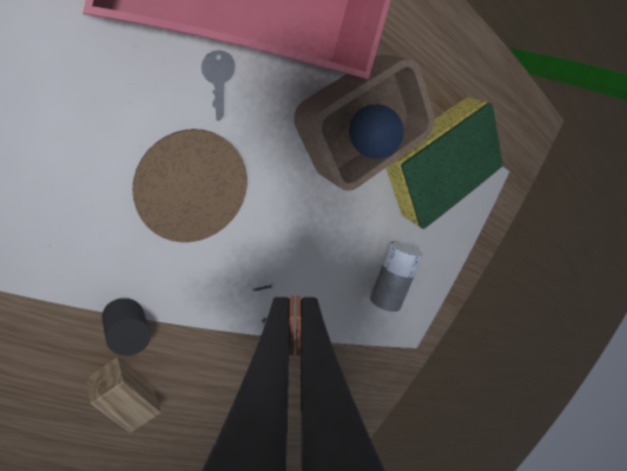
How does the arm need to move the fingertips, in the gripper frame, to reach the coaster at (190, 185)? 7.5 centimetres to the left / 1.8 centimetres up / 14.5 centimetres forward
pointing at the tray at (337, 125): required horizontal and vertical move 3.2 centimetres to the right / 5.3 centimetres up
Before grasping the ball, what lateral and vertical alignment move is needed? 5.8 centimetres to the right / 5.3 centimetres up
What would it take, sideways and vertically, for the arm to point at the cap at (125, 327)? 12.5 centimetres to the left / 7.7 centimetres down
